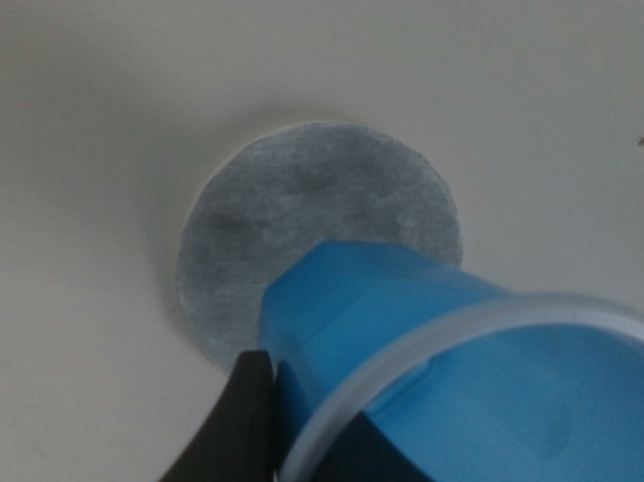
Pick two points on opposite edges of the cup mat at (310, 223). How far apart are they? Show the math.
Real span ≈ 8.6 cm
Edge pixels: (178, 283), (433, 169)
Span in pixels = √((433 − 178)² + (283 − 169)²) = 279 px
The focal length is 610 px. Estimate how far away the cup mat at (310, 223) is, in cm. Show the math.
Depth = focal length × real span ÷ span in pixels = 610 × 8.6 ÷ 279 = 18.8 cm
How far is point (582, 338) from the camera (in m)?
0.200
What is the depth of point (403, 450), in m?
0.081
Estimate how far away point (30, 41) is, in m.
0.174
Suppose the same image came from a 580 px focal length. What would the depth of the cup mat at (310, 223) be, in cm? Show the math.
Depth = focal length × real span ÷ span in pixels = 580 × 8.6 ÷ 279 = 17.9 cm
